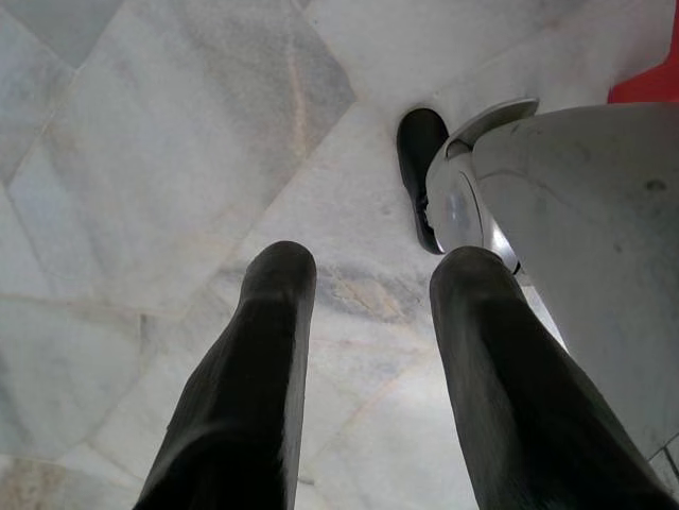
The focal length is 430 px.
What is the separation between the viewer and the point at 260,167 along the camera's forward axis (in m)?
0.614

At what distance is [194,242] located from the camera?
0.653 metres

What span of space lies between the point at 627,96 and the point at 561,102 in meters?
0.073

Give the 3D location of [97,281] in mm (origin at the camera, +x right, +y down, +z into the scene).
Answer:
(-394, 39, 686)

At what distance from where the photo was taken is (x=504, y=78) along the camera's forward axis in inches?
21.89

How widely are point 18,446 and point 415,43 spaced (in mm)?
962

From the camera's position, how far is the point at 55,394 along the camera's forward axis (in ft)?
2.470

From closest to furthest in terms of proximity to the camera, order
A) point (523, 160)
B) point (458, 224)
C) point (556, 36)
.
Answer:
1. point (523, 160)
2. point (458, 224)
3. point (556, 36)

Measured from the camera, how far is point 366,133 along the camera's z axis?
0.589 metres

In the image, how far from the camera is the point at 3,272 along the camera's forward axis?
69.8cm

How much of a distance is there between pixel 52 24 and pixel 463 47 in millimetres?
559

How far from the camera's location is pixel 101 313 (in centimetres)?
70.1

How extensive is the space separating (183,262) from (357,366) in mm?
312

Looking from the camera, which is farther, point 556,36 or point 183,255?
point 183,255

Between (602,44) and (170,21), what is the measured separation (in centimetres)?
56.0

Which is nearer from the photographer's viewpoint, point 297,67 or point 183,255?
point 297,67

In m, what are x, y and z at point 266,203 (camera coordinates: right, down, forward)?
(-0.111, -0.076, 0.626)

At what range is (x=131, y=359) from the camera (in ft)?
2.355

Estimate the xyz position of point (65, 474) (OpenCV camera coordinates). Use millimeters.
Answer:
(-518, 405, 801)

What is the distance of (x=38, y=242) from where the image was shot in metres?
0.679

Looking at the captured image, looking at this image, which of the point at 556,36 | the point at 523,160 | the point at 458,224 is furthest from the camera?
the point at 556,36

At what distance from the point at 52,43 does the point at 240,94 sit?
27.5 centimetres

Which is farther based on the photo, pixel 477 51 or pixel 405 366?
pixel 405 366
